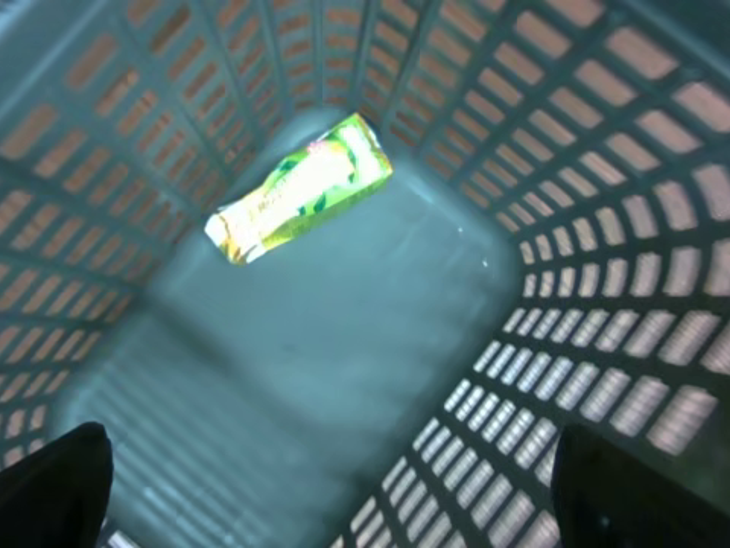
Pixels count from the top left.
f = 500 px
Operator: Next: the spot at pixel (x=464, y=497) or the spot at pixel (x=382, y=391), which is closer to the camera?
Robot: The spot at pixel (x=464, y=497).
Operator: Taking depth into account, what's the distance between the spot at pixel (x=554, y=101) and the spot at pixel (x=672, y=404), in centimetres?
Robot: 14.9 cm.
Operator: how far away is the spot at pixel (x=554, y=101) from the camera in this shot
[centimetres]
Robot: 25.3 cm.
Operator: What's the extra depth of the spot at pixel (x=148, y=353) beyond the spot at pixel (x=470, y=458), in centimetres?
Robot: 7.4 cm.
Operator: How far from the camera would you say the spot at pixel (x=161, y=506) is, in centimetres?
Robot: 36.5 cm.
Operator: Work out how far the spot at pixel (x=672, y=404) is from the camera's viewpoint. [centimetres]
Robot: 19.9 cm.
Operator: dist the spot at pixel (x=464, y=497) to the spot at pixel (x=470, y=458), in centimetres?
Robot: 2.7 cm.
